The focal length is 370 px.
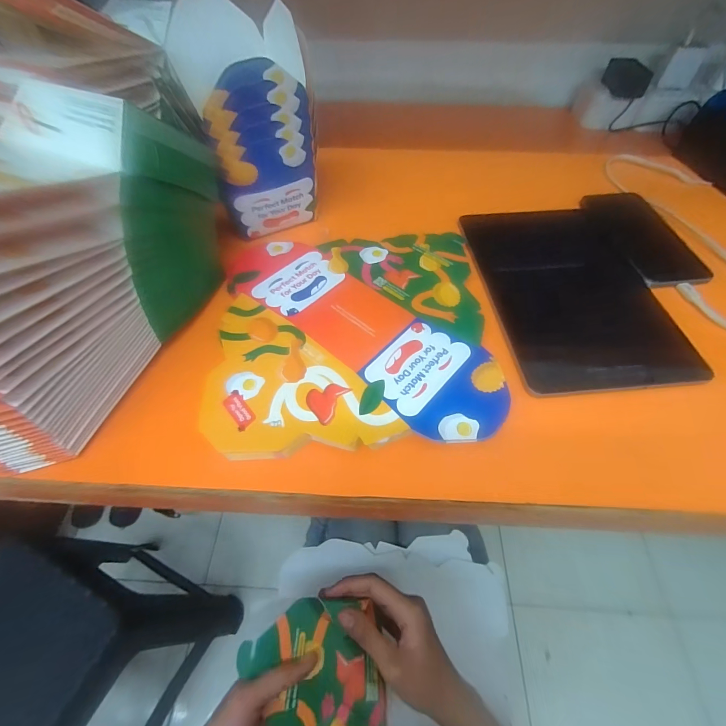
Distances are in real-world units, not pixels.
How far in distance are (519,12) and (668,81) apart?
10.32 inches

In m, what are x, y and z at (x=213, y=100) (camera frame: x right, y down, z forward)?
(-0.121, -0.212, 0.293)

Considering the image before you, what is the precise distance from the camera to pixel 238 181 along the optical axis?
36.3 cm

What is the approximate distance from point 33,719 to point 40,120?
0.72 meters

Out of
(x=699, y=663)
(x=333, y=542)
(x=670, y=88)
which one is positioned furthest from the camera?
(x=699, y=663)

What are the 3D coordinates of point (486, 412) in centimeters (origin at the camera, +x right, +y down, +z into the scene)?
(9.9, 4.0, 29.7)

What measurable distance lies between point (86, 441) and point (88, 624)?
432 millimetres

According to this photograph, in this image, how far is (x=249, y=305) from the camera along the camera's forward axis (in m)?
0.36

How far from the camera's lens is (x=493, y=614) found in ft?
1.45

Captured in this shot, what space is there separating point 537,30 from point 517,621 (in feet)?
3.98

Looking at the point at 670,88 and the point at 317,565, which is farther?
the point at 670,88

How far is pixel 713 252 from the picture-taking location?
1.351 ft

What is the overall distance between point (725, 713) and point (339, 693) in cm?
107.9

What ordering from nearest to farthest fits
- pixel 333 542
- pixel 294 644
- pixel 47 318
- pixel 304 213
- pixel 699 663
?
pixel 47 318 < pixel 294 644 < pixel 304 213 < pixel 333 542 < pixel 699 663

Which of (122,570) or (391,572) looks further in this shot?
(122,570)

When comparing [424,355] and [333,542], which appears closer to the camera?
[424,355]

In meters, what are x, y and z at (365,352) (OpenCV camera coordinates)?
(0.003, -0.010, 0.328)

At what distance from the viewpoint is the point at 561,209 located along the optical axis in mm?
465

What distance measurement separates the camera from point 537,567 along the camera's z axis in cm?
95.2

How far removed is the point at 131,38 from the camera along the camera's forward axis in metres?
0.31

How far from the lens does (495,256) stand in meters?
0.43

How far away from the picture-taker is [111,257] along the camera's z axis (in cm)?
26.8

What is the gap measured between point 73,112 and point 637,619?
1326mm
